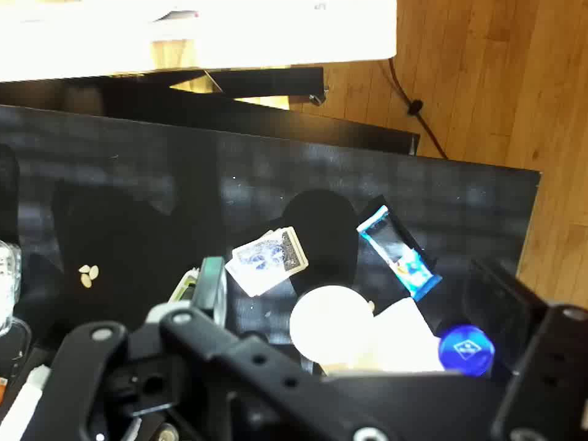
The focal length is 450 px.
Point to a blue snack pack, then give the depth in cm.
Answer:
(399, 252), 66.2 cm

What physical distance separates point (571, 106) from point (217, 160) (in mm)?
1195

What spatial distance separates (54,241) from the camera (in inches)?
25.09

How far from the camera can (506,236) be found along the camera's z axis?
665 mm

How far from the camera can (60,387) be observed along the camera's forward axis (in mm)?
87

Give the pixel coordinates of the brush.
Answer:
[184, 287]

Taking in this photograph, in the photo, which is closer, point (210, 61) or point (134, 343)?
point (134, 343)

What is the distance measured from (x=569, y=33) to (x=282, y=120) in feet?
3.45

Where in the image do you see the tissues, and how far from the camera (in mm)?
(24,402), 615 mm

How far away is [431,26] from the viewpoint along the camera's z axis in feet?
4.26

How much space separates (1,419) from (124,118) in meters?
0.48

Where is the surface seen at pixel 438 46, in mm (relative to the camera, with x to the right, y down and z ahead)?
(407, -495, 1311)

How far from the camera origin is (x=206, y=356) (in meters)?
0.09

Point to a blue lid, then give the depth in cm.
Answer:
(467, 350), 69.1 cm

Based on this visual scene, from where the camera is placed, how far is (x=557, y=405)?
0.08 meters

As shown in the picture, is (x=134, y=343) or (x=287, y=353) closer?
(x=134, y=343)

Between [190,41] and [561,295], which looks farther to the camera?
[561,295]

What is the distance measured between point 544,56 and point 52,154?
1324 mm

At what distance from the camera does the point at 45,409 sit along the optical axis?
0.268 ft

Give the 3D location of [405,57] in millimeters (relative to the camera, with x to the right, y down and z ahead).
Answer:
(317, -465, 1313)

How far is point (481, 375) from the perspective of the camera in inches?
27.54
